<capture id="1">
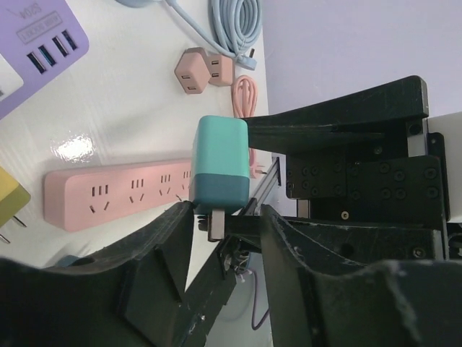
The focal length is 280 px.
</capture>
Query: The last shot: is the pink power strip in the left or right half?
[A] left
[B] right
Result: A
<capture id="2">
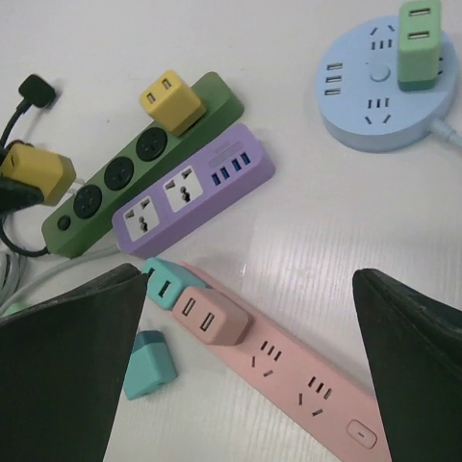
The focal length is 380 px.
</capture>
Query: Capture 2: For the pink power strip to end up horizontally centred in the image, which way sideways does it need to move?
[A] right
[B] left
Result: B
